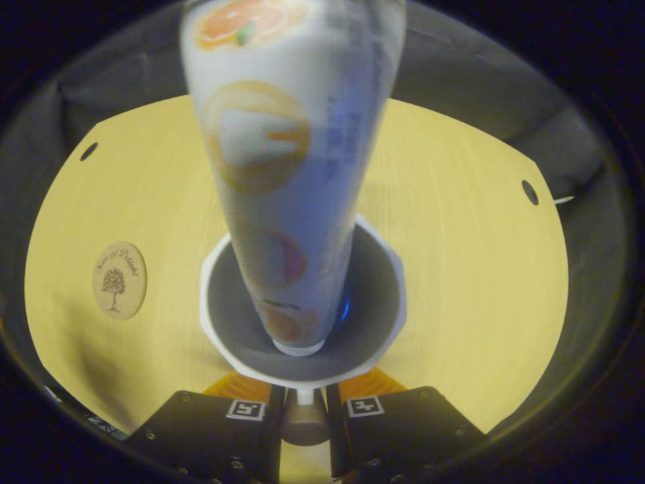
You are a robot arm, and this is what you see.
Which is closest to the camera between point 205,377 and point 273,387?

point 273,387

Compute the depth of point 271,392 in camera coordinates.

~7.4 cm

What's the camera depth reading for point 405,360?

~14.4 cm

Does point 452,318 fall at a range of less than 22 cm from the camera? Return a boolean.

true

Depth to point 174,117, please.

~22.3 cm

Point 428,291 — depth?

~16.6 cm

